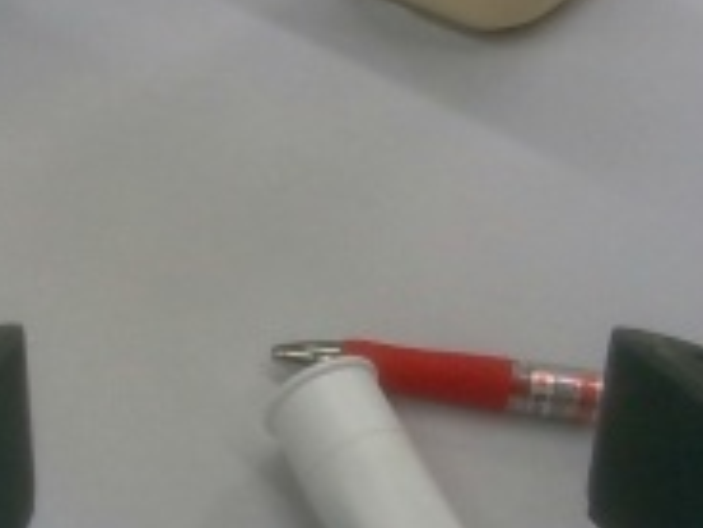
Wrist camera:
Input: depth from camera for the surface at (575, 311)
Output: 21.7cm
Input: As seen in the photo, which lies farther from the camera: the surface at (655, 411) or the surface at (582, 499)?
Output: The surface at (582, 499)
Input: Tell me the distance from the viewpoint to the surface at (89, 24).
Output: 29.9cm
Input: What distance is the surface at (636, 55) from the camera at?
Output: 29.3cm
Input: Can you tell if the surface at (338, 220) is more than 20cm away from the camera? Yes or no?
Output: Yes
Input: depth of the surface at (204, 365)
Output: 20.0cm
